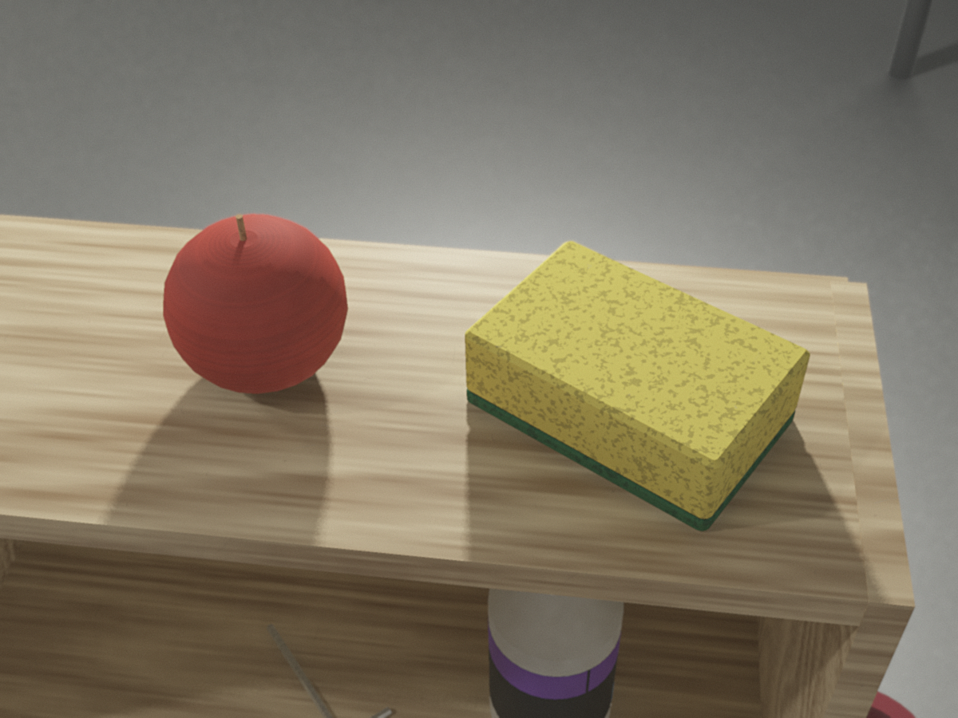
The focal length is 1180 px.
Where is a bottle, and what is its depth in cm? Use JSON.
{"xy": [552, 655], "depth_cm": 50.1}
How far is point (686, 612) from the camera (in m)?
0.622
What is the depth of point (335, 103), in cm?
136.8
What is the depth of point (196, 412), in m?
0.447
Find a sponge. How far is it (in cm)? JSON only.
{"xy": [635, 380], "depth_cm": 40.5}
